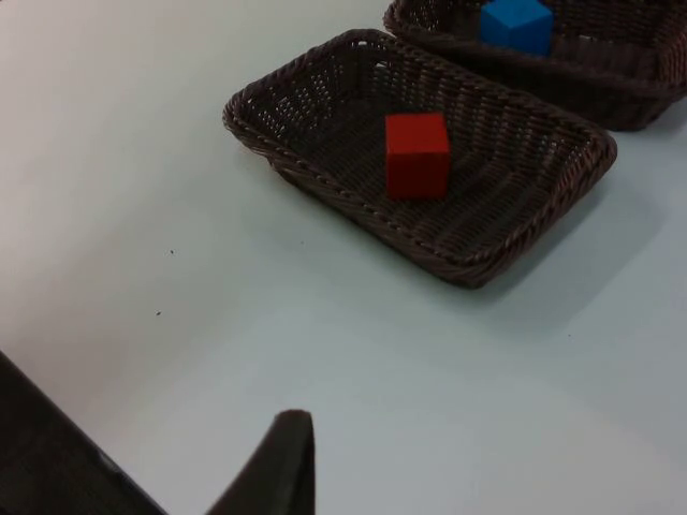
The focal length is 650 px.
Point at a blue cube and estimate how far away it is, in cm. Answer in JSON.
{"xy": [511, 24], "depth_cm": 61.4}
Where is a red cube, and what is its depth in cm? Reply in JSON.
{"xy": [419, 152], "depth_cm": 51.2}
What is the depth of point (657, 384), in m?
0.44
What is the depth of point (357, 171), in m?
0.58
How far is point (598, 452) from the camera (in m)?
0.41
